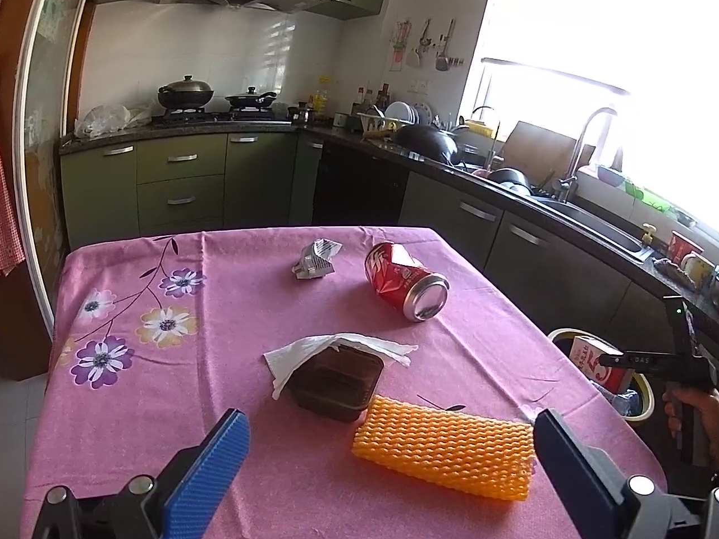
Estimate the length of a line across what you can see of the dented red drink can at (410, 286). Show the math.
True size ~ 11.8 cm
Edge pixels: (366, 255), (441, 309)
Size in pixels = sqrt((441 - 366)**2 + (309 - 255)**2) = 92 px
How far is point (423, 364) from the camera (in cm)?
35.2
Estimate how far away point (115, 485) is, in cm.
16.2
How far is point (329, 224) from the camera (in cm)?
157.2
